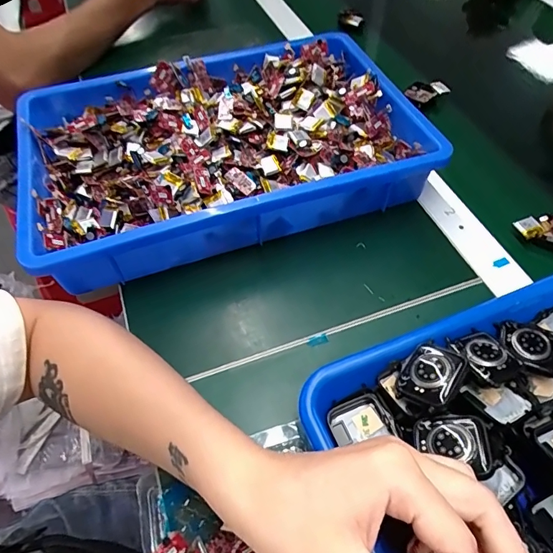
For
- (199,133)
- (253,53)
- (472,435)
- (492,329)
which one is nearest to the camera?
(472,435)

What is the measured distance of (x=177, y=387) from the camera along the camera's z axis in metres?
0.26

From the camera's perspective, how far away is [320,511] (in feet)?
0.59

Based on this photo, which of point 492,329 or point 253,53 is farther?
point 253,53

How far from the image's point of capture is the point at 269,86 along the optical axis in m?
0.47

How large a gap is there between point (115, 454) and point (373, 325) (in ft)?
2.12

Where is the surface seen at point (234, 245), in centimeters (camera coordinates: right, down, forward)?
(-3.7, -2.7, 39.0)

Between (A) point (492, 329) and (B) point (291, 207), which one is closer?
(A) point (492, 329)

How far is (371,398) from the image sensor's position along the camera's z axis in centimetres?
27.7

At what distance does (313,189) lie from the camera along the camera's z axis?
35.7 cm

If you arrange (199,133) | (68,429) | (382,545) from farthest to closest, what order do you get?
1. (68,429)
2. (199,133)
3. (382,545)

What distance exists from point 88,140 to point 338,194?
0.28 metres

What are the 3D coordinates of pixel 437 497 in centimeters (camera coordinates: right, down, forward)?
(6.7, 9.2, 17.8)

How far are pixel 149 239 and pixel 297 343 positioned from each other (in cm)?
14.0

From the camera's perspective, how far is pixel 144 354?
0.28 m

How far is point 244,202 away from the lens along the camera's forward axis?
0.34 meters

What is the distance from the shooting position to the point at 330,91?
45.0 cm

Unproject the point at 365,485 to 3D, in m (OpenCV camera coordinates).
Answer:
(0.037, 0.088, 0.180)

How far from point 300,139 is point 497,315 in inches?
9.45

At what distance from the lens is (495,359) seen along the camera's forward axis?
272 millimetres

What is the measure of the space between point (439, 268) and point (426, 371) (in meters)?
0.27

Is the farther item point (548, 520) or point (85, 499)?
point (85, 499)
